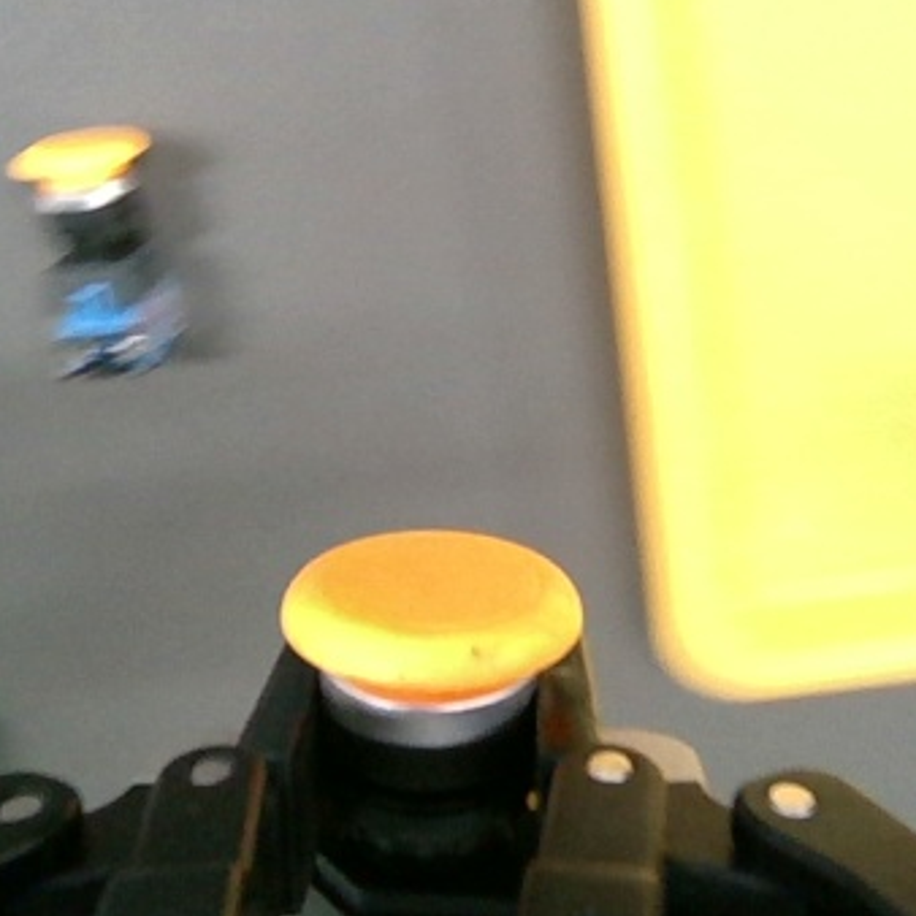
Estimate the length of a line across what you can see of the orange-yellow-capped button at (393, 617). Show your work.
Real size ≈ 4.0 cm
Opposite edges: (283, 617), (581, 617)
Apparent size = 581 - 283 = 298 px
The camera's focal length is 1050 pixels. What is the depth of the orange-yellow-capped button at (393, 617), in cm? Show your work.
Distance from the camera = focal length × real size / apparent size = 1050 × 4.0 / 298 = 14.1 cm
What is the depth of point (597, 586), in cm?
41.6
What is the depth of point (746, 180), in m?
0.362
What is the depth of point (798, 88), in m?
0.353
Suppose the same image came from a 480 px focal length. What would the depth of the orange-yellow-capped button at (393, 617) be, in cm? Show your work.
Distance from the camera = focal length × real size / apparent size = 480 × 4.0 / 298 = 6.4 cm
